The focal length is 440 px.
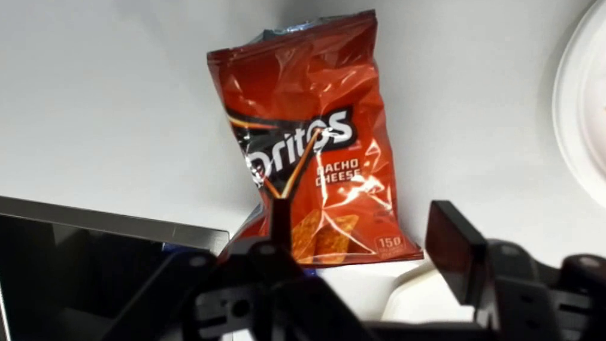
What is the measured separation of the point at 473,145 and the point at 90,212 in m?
0.31

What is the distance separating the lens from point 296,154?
0.681 feet

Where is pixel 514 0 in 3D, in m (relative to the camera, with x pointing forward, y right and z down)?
(0.242, 0.112, -0.090)

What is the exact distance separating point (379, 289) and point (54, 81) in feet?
1.00

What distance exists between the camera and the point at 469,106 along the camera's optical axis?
261 millimetres

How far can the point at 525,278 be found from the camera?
4.24 inches

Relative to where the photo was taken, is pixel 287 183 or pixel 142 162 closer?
pixel 287 183

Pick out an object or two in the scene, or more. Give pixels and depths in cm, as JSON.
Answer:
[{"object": "packet", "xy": [311, 95], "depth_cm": 19.6}]

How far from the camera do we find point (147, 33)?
12.48 inches

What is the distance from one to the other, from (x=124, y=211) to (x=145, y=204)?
0.02 metres

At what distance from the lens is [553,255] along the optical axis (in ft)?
0.87

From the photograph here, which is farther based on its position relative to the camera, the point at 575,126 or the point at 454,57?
the point at 454,57

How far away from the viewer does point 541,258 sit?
0.881 ft

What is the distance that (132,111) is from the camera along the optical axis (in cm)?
33.7

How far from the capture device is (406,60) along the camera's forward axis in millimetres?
266

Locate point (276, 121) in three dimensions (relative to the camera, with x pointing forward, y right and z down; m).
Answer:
(0.199, -0.012, -0.022)

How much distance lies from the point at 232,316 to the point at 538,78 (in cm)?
21.5
